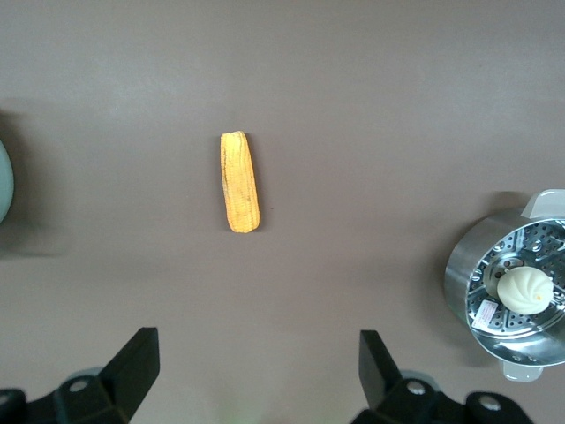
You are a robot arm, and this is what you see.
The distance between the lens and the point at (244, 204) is 520 millimetres.
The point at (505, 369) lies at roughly 550 millimetres from the camera.
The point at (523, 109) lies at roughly 521 millimetres from the camera.
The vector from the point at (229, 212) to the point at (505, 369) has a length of 513 millimetres.
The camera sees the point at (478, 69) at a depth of 510 millimetres.
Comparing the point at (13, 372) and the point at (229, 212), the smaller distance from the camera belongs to the point at (229, 212).
